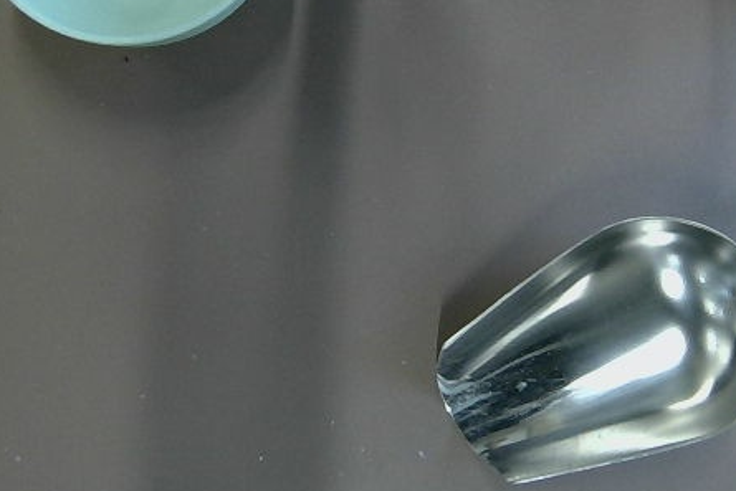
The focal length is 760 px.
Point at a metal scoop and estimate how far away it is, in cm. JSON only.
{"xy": [637, 346], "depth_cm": 33.5}
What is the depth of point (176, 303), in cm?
36.2
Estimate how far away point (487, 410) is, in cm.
34.6
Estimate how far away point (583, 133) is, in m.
0.36
